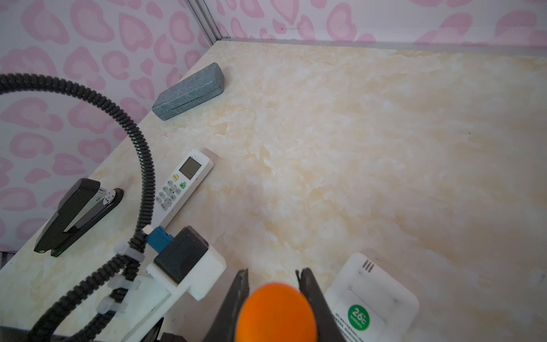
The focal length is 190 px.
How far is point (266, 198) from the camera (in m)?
0.241
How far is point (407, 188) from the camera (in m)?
0.188
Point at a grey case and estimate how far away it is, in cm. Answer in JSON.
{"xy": [202, 86], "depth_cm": 37.7}
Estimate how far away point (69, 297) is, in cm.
11.7
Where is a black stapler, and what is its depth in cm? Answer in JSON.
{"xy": [86, 202], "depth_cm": 32.4}
